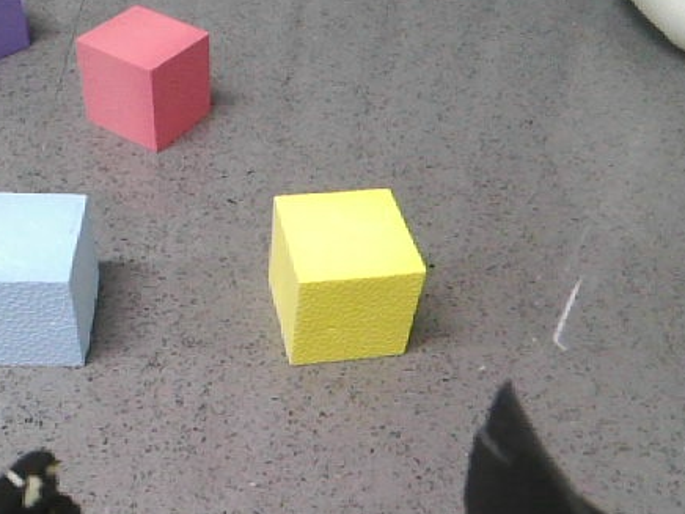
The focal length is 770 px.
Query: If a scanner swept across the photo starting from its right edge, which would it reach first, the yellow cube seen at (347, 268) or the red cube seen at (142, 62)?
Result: The yellow cube
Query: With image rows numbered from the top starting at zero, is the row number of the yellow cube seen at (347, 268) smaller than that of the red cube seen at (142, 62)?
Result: No
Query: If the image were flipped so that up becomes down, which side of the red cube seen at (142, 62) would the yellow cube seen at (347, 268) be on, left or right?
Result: Right
